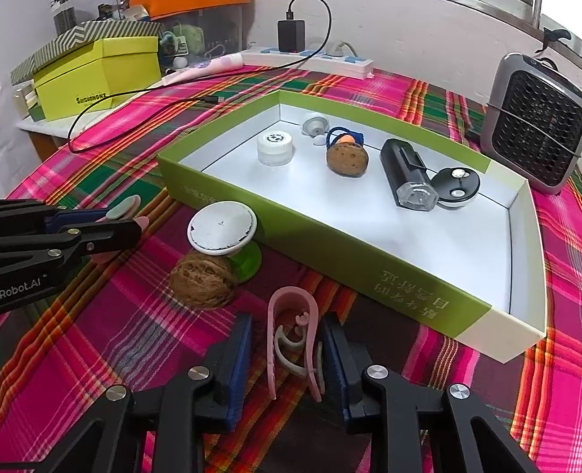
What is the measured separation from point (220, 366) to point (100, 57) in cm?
47.8

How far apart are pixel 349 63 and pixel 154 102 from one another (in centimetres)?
31.0

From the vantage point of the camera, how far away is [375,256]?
0.11 meters

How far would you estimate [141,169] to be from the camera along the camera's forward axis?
0.22m

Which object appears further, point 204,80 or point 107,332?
point 204,80

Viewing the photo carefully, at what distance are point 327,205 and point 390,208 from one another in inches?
1.74

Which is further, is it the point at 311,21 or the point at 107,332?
the point at 311,21

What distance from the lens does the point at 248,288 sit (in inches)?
5.55

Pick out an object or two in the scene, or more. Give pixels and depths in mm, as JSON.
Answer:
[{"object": "thin pink clip", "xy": [292, 335], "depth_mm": 115}]

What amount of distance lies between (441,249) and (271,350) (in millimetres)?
122

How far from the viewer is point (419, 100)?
0.35 m

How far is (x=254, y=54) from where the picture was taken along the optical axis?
43.9 cm

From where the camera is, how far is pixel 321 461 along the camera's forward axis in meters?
0.08

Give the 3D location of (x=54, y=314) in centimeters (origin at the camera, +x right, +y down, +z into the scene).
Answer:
(-15.1, 4.7, 12.3)

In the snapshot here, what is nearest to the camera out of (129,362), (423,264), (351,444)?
(351,444)

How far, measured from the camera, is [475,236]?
0.16m

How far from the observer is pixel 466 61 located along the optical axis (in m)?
0.40

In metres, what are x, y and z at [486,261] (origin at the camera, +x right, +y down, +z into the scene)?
(0.130, 0.014, 0.149)
